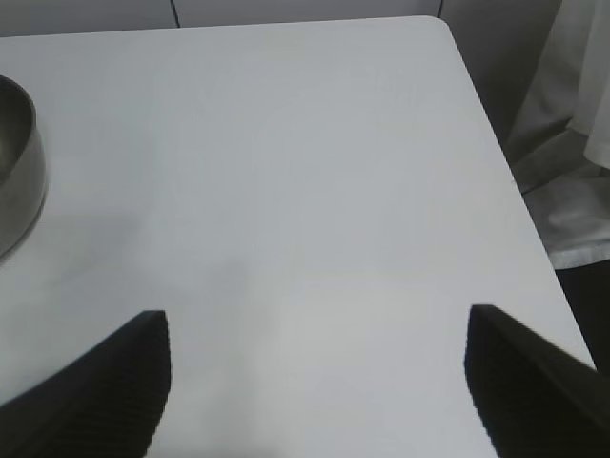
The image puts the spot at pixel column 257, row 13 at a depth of 648 mm.
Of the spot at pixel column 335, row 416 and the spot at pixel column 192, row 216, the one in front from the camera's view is the spot at pixel column 335, row 416.
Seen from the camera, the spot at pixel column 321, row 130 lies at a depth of 510 mm.
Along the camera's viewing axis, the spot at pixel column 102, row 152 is 474 mm out.
